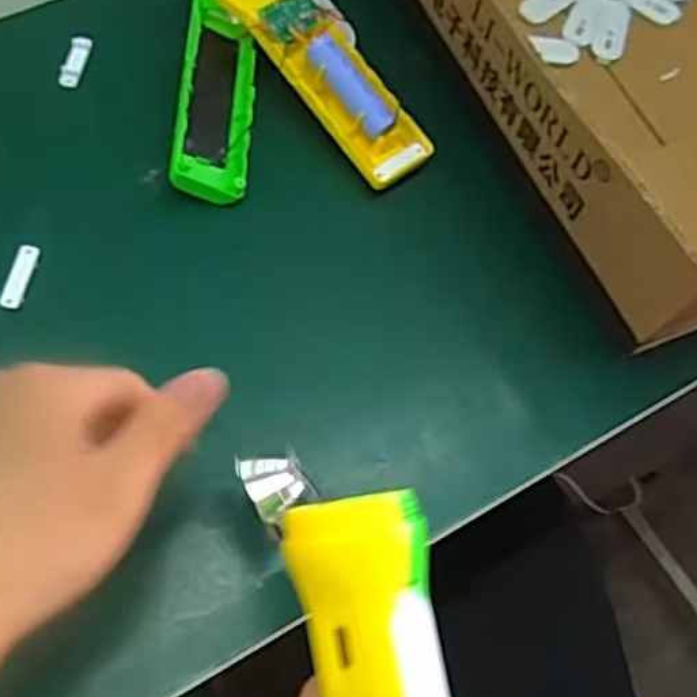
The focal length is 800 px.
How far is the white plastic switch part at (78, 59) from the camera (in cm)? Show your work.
Edge pixels: (85, 36), (64, 88)
Actual size ≈ 3.3 cm
Size in pixels = √((85 − 64)² + (88 − 36)²) = 56 px
Depth = focal length × actual size ÷ size in pixels = 800 × 3.3 ÷ 56 = 47.1 cm
